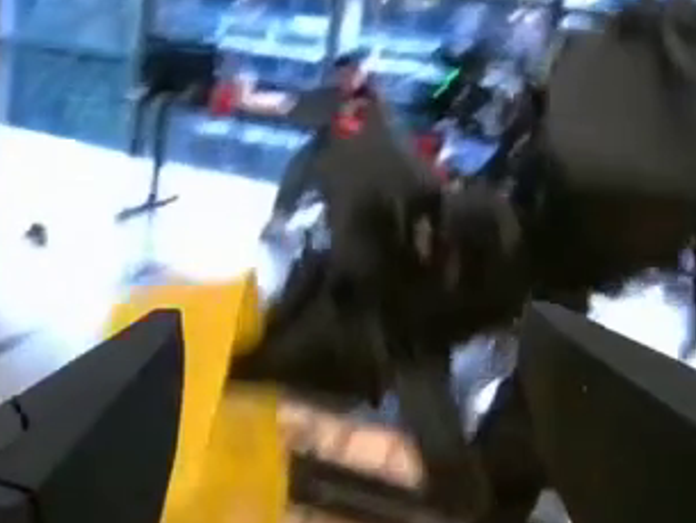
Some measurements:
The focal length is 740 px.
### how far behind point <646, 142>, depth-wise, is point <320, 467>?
With point <646, 142> set to zero depth, point <320, 467> sits at 1.9 feet.

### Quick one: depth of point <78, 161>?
In this image, the depth of point <78, 161> is roughly 16.0 feet.

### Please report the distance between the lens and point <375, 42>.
From where the picture was taken, point <375, 42> is about 14.7 feet away.

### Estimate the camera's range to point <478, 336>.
The depth at point <478, 336> is 1.0 feet.

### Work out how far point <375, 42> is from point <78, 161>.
Straight-line distance, point <375, 42> to point <78, 161>: 7.0 feet.

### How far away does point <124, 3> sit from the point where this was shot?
Seen from the camera, point <124, 3> lies at a depth of 15.0 feet.

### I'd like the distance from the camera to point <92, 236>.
Relative to the camera, point <92, 236> sits at a depth of 13.7 feet.

